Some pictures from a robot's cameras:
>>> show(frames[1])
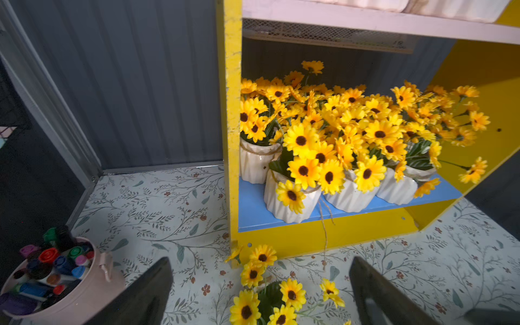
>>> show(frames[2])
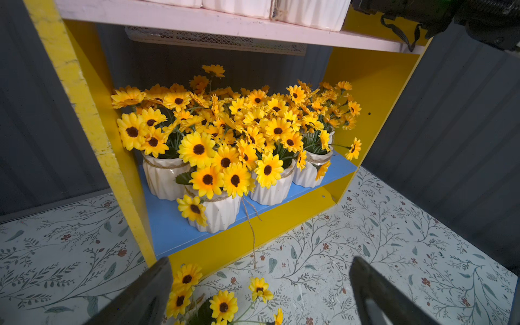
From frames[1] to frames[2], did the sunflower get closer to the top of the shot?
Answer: yes
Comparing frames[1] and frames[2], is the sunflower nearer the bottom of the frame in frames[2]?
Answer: no
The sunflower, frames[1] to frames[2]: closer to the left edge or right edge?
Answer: left edge
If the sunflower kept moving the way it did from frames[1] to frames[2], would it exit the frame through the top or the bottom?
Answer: the top
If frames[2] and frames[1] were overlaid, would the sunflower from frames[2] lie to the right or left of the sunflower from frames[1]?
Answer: left
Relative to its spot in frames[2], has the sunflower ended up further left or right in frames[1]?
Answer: right
